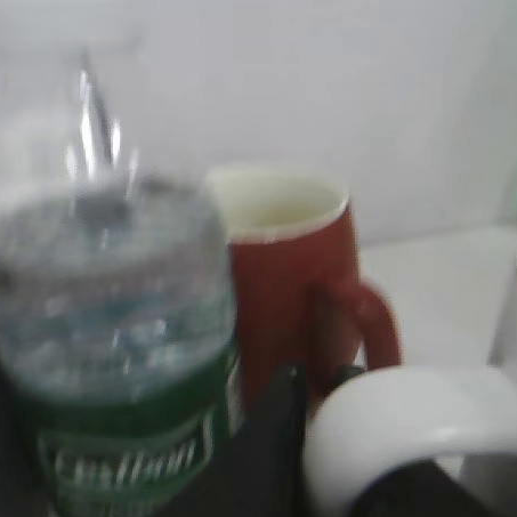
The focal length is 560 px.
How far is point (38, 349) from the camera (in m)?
0.128
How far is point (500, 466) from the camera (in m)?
0.085
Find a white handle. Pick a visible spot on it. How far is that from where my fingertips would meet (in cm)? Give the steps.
Where the fingertips would meet: at (318, 420), depth ≈ 12.0 cm
White handle: at (393, 417), depth ≈ 7.4 cm
Forward = object depth - fingertip depth = 7.4 - 12.0 = -4.6 cm
Right of the fingertips ≈ 0.9 cm
Down from the fingertips ≈ -1.4 cm
Distance = √(forward² + right² + down²) = √((-4.6)² + 0.9² + (-1.4)²) = 4.9 cm
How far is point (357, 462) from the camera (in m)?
0.073
